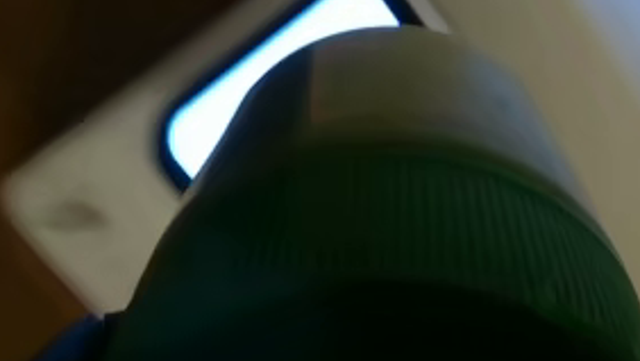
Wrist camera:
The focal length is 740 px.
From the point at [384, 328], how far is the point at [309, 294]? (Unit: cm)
approx. 0.8 cm

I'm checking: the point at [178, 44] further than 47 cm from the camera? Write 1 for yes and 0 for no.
0

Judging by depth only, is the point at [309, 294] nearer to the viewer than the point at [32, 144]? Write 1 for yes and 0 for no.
1

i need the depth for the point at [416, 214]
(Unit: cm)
approx. 7.4 cm

